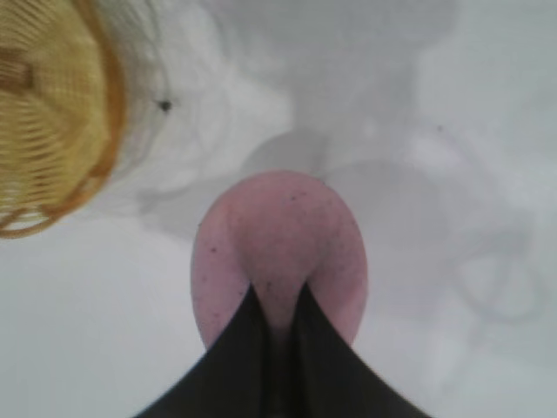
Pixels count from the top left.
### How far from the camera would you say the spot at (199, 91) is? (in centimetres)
17 cm.

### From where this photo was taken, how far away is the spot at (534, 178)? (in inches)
7 in.

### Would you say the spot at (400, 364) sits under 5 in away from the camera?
No.

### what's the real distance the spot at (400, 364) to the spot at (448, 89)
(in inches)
5 in.

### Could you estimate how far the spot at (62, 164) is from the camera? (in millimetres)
173 mm.

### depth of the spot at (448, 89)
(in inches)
6 in.

